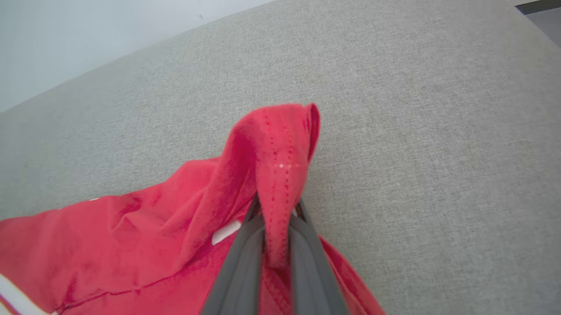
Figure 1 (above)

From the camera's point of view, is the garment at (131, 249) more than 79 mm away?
Yes
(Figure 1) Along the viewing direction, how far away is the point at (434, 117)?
About 161 mm
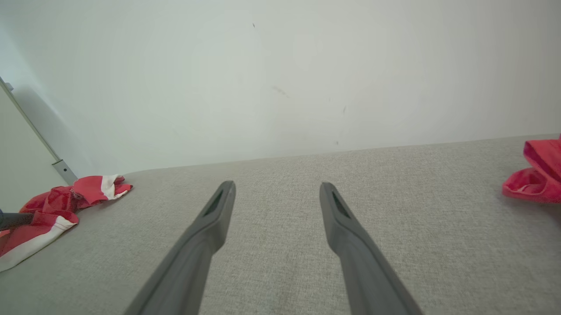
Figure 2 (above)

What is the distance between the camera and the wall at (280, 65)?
About 539 mm
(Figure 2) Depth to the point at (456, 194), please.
About 196 mm
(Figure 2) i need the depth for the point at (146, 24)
About 592 mm
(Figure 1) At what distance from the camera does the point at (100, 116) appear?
About 267 mm
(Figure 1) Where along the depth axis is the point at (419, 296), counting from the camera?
About 127 mm
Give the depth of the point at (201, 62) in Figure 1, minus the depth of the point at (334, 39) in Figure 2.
-222 mm
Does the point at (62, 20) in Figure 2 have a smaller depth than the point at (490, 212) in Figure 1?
No
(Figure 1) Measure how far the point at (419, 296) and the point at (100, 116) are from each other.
About 372 mm
